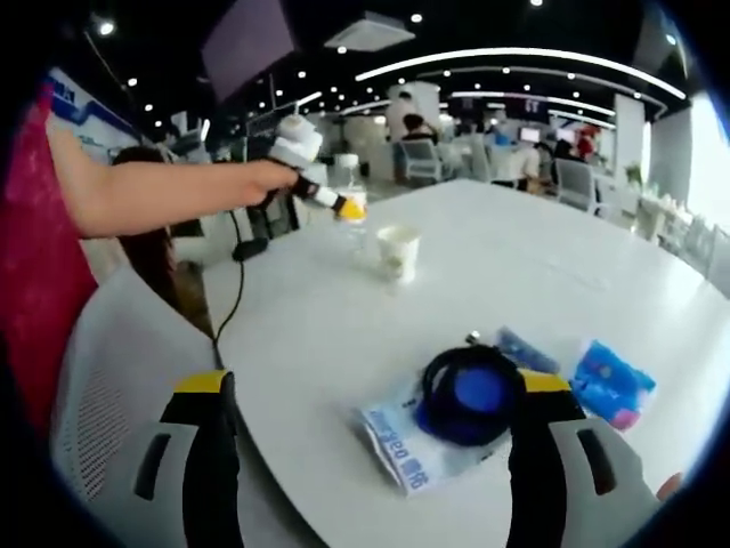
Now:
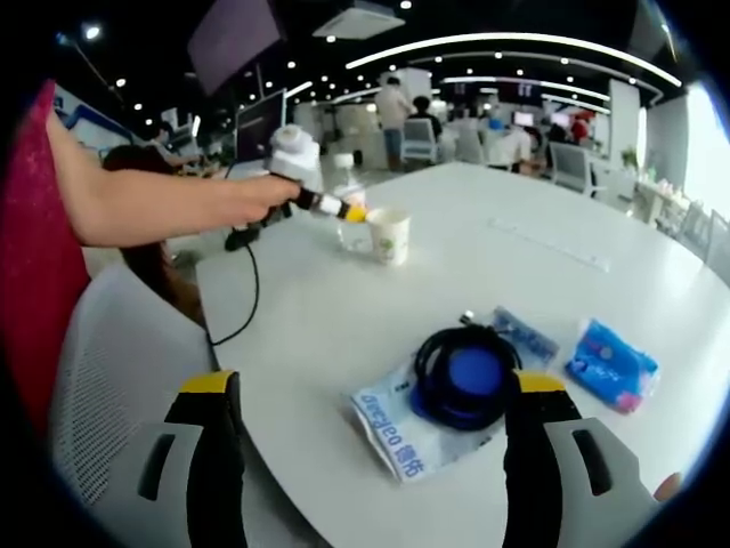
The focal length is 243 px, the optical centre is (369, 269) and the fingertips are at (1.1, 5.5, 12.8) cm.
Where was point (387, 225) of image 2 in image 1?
[397, 243]
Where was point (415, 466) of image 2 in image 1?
[420, 478]
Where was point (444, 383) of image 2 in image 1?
[449, 400]
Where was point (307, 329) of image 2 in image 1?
[316, 343]
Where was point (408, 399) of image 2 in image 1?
[415, 415]
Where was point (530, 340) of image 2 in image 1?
[533, 360]
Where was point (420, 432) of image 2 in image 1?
[425, 446]
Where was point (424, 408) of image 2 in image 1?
[430, 424]
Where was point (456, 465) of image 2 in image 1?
[460, 478]
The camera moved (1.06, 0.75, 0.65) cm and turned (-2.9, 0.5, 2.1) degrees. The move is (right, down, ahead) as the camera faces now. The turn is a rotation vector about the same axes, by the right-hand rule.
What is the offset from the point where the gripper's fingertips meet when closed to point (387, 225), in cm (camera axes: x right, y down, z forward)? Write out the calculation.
Match in image 1: (397, 243)
Lens distortion: small
Corrected for the turn = (397, 243) rotated by (2.9, -0.5, -2.1) degrees = (394, 230)
Disparity in x = 394 − 387 = 7 px, too small to triangulate
Estimated depth ≈ 36.2 cm
Right of the camera = (x − centre x) × depth / focal length = (387 − 369) × 36.2 / 243 = 2.7 cm
Down from the camera = (y − centre y) × depth / focal length = (225 − 269) × 36.2 / 243 = -6.6 cm
Offset = (right, down, depth) − fingertips = (2.7, -6.6, 36.2) − (1.1, 5.5, 12.8) = (1.6, -12.1, 23.4) cm
Between the fingers? no
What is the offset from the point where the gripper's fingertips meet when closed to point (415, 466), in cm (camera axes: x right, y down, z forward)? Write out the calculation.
Match in image 1: (420, 478)
Lens distortion: too large to triangulate
Estimated depth ≈ 14.4 cm
Right of the camera ≈ 3.7 cm
Down from the camera ≈ 15.7 cm
Offset = (right, down, depth) − fingertips = (3.7, 15.7, 14.4) − (1.1, 5.5, 12.8) = (2.6, 10.2, 1.6) cm
Between the fingers? no
